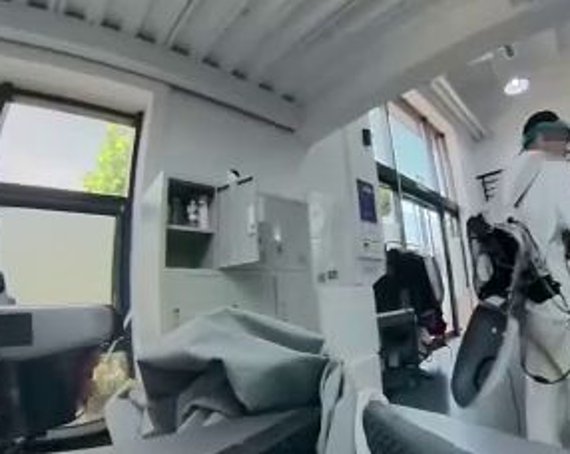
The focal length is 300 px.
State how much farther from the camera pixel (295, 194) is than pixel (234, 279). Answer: 4.0 feet
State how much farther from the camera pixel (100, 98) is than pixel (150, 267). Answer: 1.9 feet
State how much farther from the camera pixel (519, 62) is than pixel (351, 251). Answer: 4.4 feet
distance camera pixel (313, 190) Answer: 9.9 feet
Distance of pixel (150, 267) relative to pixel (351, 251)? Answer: 7.1 feet
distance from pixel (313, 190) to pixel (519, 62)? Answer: 17.4 feet
